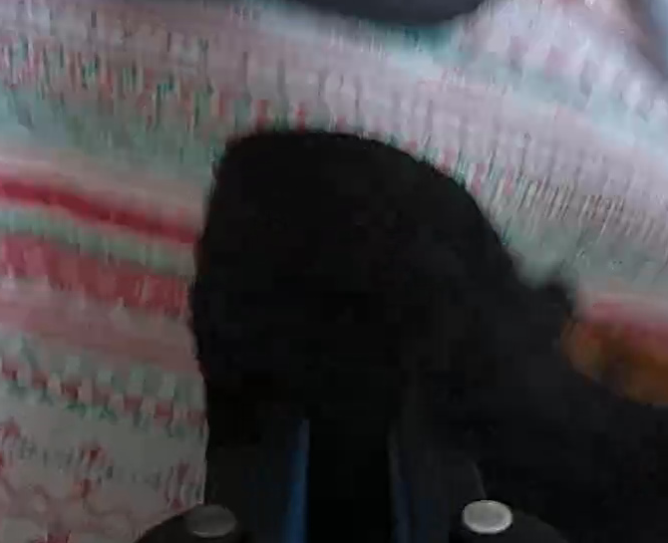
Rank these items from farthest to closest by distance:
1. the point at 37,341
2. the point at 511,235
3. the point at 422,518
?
the point at 511,235, the point at 37,341, the point at 422,518

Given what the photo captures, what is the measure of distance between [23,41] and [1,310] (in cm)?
13.6

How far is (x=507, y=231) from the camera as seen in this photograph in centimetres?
28.7

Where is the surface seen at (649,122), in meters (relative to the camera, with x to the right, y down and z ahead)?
(0.207, -0.098, 0.361)

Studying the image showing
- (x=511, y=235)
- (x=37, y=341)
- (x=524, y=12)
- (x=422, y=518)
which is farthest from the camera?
(x=524, y=12)

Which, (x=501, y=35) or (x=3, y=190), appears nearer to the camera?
(x=3, y=190)

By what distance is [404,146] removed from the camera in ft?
0.941

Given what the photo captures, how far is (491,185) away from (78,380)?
0.206 metres

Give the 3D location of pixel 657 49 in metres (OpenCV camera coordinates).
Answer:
(0.210, -0.144, 0.344)

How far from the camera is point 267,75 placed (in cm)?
28.8

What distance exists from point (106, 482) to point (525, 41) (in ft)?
1.110

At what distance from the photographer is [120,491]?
19.1 cm

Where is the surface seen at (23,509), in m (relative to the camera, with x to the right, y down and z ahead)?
(-0.103, 0.079, 0.176)

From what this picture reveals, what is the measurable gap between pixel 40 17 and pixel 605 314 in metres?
0.320

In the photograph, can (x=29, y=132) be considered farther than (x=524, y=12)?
No

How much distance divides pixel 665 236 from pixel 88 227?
302 millimetres

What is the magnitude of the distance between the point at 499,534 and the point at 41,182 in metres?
0.220

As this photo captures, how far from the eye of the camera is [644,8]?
13.50 inches

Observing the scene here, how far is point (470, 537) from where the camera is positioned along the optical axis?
0.248 ft

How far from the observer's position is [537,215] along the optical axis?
0.973 feet

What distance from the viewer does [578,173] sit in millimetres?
318

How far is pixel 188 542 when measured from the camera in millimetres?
75

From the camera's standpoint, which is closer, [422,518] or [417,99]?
[422,518]
